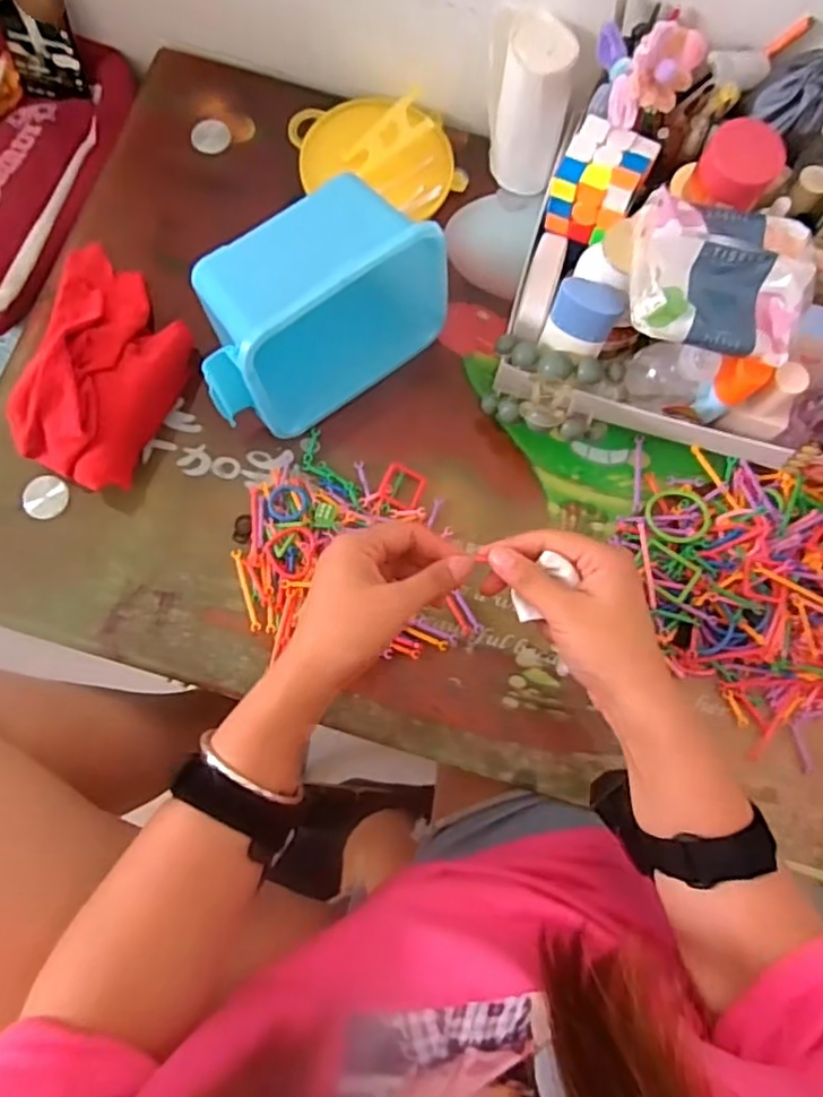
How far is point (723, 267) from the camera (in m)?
0.433
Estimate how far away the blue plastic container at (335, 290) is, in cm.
53.4
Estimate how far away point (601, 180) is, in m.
0.489
